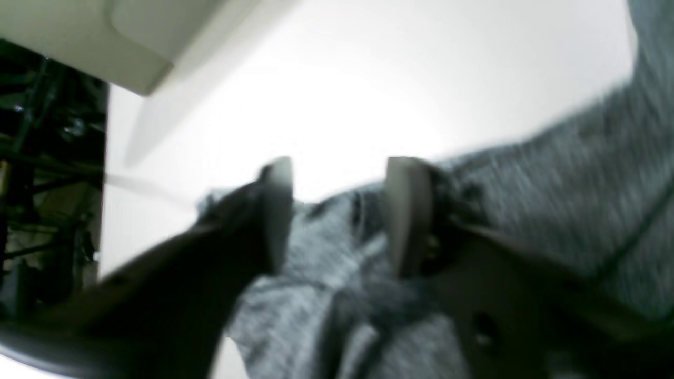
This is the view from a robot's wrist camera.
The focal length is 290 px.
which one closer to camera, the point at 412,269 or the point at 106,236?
The point at 412,269.
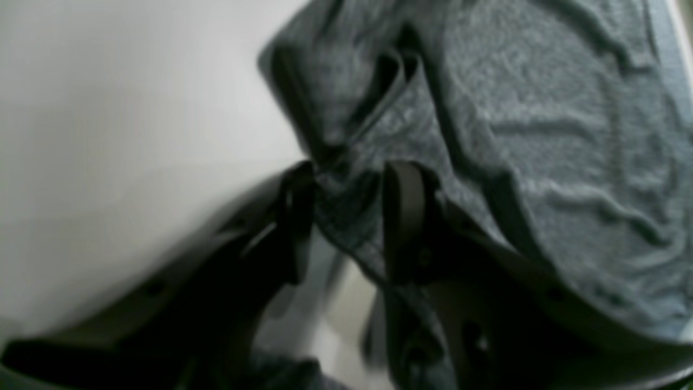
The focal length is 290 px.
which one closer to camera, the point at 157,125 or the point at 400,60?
The point at 157,125.
